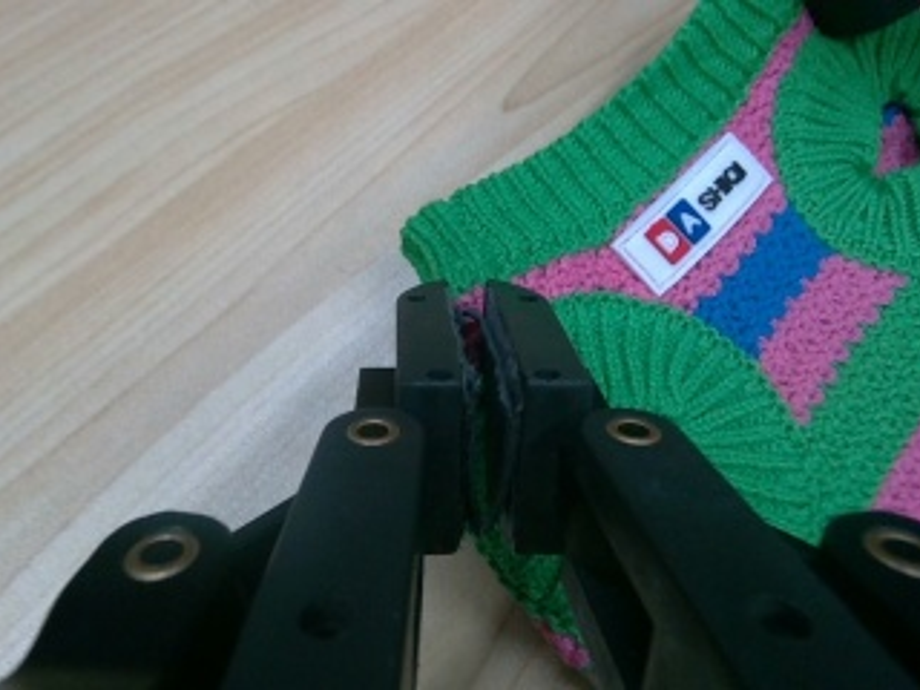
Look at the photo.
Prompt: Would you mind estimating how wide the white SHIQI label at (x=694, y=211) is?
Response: About 13 mm

